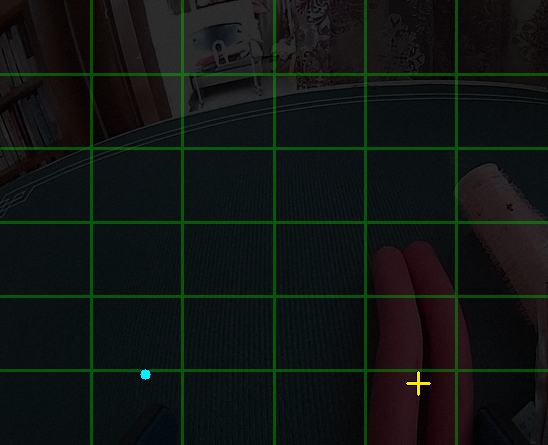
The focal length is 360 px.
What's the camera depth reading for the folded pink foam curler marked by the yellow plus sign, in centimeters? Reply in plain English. It's about 9.8 centimeters away.
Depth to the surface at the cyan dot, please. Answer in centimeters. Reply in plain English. Approximately 14.1 centimeters.
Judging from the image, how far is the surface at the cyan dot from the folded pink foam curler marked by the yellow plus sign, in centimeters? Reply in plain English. Just about 11.3 centimeters.
